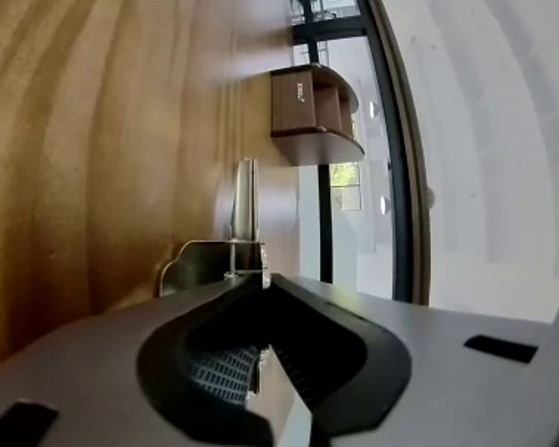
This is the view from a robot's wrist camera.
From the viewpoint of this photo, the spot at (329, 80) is 26 cm away.
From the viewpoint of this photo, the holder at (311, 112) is 24 cm away.
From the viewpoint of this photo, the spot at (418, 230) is 47 cm away.
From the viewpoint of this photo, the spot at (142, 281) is 9 cm away.
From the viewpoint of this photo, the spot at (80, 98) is 5 cm away.
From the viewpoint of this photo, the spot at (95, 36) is 4 cm away.
